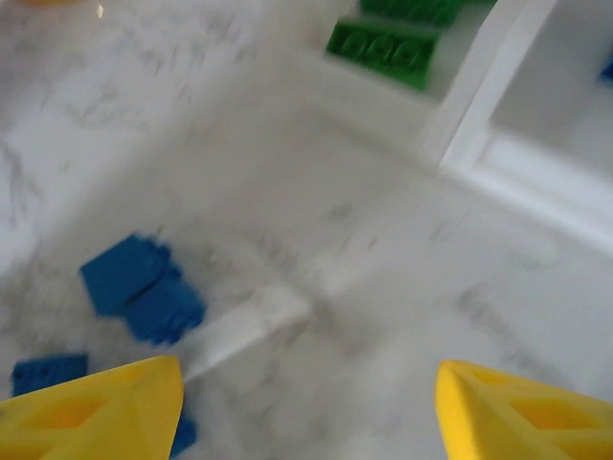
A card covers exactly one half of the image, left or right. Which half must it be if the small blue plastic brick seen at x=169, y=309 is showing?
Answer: Right.
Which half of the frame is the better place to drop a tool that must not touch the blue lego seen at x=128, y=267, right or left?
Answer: Right.
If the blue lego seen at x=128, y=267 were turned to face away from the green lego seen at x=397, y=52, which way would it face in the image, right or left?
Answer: Left.
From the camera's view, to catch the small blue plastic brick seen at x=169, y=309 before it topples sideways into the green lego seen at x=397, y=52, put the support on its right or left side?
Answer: Right.
